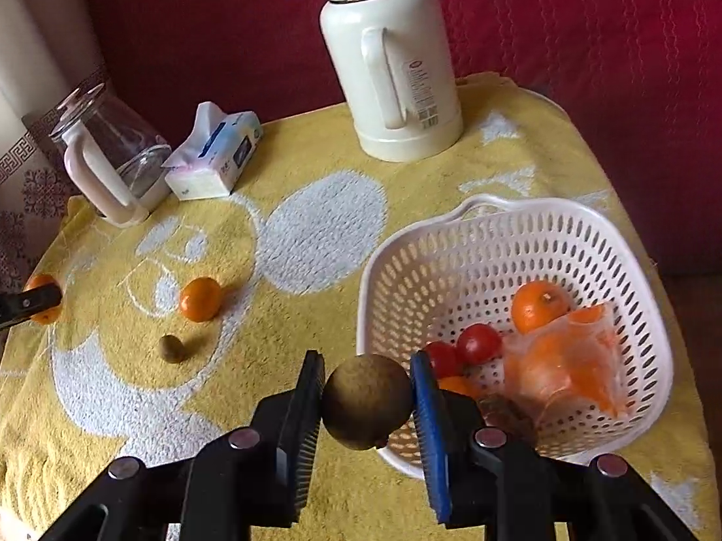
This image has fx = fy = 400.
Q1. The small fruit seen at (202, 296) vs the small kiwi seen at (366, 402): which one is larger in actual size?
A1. small fruit

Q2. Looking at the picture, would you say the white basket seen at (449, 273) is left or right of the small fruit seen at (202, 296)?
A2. right

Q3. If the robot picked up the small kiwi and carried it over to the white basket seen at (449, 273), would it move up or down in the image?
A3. up

